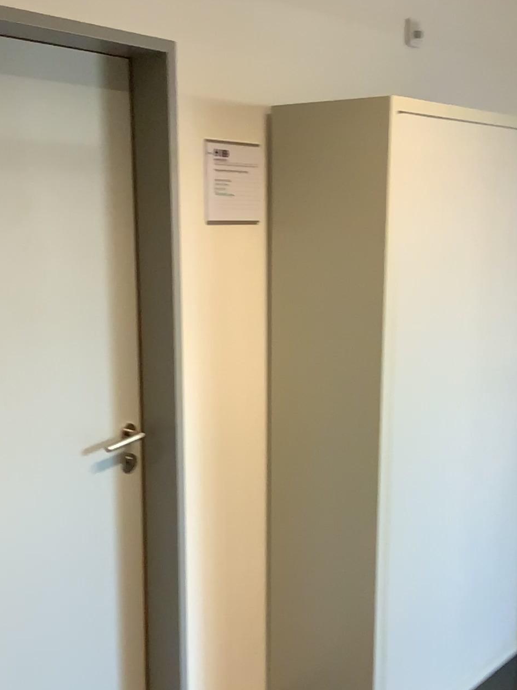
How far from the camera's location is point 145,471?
2440 millimetres

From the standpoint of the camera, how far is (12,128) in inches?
80.6

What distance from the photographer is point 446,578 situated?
2.73m

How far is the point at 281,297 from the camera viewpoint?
254 centimetres

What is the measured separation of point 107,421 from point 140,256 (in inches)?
17.7

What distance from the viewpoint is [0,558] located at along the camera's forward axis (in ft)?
7.01

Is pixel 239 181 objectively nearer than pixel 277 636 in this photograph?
Yes

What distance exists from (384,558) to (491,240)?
104 centimetres

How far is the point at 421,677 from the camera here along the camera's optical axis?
2.66 m

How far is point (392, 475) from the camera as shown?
2.39 meters

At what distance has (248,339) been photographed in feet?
8.49

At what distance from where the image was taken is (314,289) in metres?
2.45

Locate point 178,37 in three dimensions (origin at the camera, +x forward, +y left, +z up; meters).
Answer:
(2.22, 0.20, 0.77)

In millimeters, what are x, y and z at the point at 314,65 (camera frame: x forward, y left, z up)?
(2640, -166, 829)

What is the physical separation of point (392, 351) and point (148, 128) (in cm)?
86

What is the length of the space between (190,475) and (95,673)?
24.0 inches

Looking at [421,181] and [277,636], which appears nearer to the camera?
[421,181]

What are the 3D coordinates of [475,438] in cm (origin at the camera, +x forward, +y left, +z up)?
(280, -70, -30)

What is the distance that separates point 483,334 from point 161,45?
4.33ft

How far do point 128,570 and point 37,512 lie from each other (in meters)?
0.38
